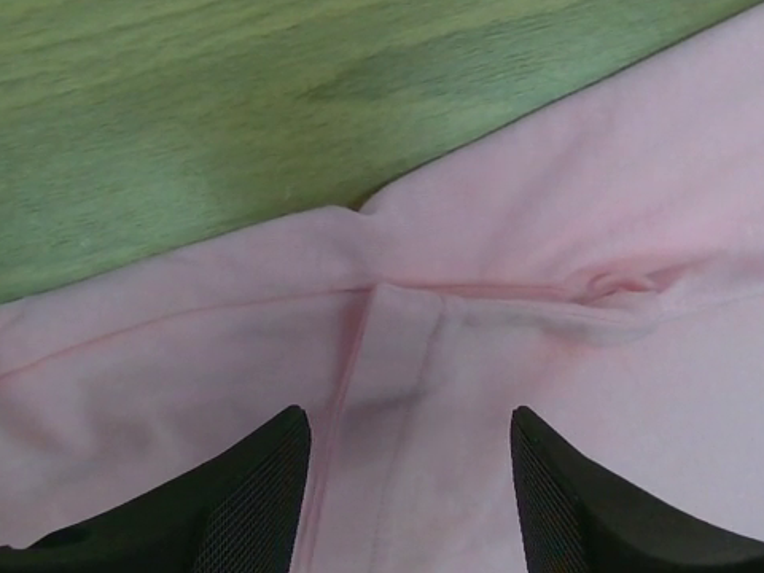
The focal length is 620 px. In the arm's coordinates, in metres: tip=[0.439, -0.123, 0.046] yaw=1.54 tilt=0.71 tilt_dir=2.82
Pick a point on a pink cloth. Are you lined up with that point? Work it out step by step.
Pink cloth: pixel (685, 261)
Going straight down, the gripper lands at: (387, 379)
Offset right in the picture: about 0.094 m
Offset up in the picture: about 0.031 m
Picture right, in the arm's axes = (cos(yaw), sin(yaw)) = (cos(1.54), sin(1.54)) = (0.031, 1.000)
Picture up, in the arm's axes = (-sin(yaw), cos(yaw)) = (-1.000, 0.031)
Move = offset right * picture right + offset up * picture up = 0.094 * (0.031, 1.000) + 0.031 * (-1.000, 0.031) = (-0.028, 0.095) m
Goal = tip + move = (0.439, -0.123) + (-0.028, 0.095) = (0.411, -0.028) m
Distance to move = sqrt((-0.028)^2 + 0.095^2) = 0.099 m
Lined up (within 0.02 m)? 0.099 >= 0.02, so no
